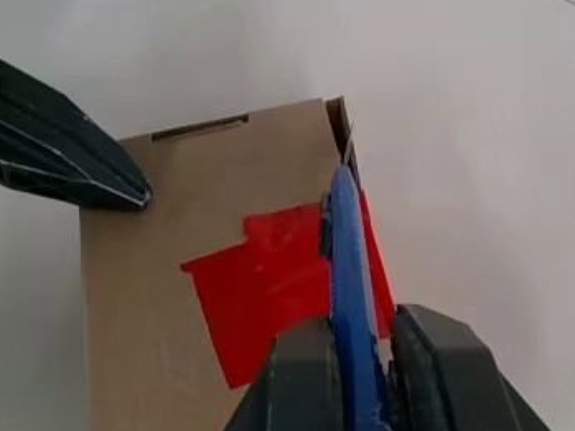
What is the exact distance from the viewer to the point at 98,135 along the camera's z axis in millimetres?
194

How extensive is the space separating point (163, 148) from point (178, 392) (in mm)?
78

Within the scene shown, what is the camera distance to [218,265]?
18.0 cm

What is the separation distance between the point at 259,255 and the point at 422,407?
0.365 ft

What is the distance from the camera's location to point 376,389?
74 mm

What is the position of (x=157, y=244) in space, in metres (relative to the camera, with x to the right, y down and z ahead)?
(-0.037, 0.009, 0.188)

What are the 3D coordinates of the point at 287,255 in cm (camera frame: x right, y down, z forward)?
(0.0, 1.1, 17.5)

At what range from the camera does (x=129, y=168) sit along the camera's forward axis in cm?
19.2

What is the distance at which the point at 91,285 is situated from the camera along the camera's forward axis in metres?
0.19

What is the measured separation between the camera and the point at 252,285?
0.17m

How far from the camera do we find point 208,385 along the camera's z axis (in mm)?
162

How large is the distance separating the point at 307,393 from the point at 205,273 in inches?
4.50

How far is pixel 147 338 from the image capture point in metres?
0.17

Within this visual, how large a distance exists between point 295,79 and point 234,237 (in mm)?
142

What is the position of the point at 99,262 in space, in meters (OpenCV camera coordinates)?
(-0.053, 0.014, 0.190)

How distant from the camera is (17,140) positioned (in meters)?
0.18

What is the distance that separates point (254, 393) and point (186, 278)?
0.365 ft
